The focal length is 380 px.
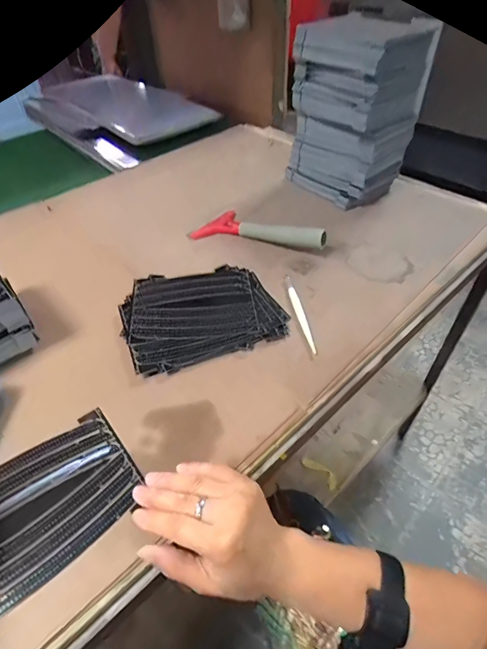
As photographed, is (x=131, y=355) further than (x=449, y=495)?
No

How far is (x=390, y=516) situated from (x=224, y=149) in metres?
1.03

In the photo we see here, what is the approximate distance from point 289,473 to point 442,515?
470 mm

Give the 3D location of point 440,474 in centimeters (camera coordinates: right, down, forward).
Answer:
(54.5, 41.6, 104.3)

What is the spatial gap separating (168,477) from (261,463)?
0.09 meters

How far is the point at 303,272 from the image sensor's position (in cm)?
54.8

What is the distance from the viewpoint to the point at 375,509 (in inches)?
39.40

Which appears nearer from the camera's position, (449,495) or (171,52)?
(449,495)

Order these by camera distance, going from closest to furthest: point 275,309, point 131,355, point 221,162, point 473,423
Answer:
point 131,355 → point 275,309 → point 221,162 → point 473,423

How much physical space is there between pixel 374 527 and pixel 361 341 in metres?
0.75

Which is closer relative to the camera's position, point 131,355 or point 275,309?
point 131,355

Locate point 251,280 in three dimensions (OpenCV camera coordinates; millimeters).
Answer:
(12, -60, 520)

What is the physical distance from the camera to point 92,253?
567mm

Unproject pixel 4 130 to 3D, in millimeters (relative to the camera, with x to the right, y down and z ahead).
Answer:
(-1290, -1050, 2034)

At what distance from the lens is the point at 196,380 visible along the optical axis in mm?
410

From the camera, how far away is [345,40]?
0.54m

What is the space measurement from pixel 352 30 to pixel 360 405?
2.571 ft

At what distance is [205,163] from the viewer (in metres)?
0.82

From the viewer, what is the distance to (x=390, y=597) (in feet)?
1.04

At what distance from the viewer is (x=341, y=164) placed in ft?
2.11

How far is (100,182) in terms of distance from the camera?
2.510 ft

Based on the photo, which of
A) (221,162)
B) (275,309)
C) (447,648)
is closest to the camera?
(447,648)

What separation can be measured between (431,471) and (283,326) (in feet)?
2.83
